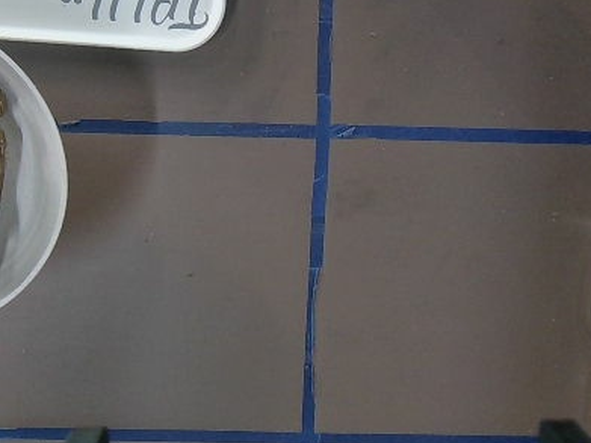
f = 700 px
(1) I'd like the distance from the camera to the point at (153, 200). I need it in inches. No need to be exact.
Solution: 20 in
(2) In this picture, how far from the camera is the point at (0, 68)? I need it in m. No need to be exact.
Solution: 0.42 m
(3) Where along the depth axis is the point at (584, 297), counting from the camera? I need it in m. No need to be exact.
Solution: 0.54 m
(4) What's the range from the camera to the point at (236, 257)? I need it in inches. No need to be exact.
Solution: 20 in
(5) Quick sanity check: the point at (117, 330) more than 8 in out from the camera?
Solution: Yes
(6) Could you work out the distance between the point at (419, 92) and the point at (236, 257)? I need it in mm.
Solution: 177 mm
